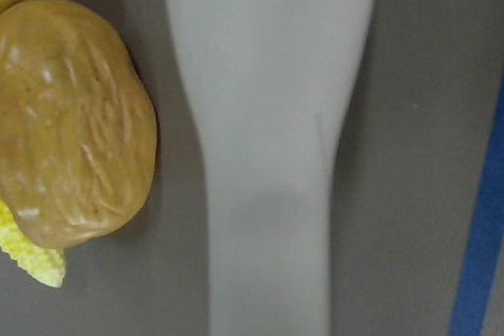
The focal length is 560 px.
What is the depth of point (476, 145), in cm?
17.6
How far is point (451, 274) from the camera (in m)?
0.193
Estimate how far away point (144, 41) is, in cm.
22.0
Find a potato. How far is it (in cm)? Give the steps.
Pixel: (68, 115)
Opposite edges: (24, 1), (102, 235)
Size in the image = √((102 − 24)² + (235 − 1)²) = 247 px
Actual size ≈ 8.8 cm
Distance = focal length × actual size / size in the image = 560 × 8.8 / 247 = 20.0 cm
